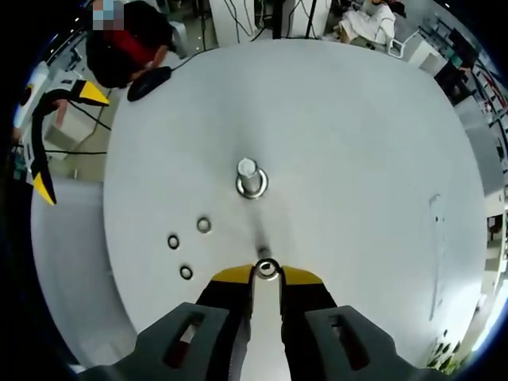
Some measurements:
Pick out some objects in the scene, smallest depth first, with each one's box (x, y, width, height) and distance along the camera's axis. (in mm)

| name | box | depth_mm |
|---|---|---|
| silver metal bolt | [237, 158, 31, 41] | 145 |
| black computer mouse | [127, 67, 45, 35] | 225 |

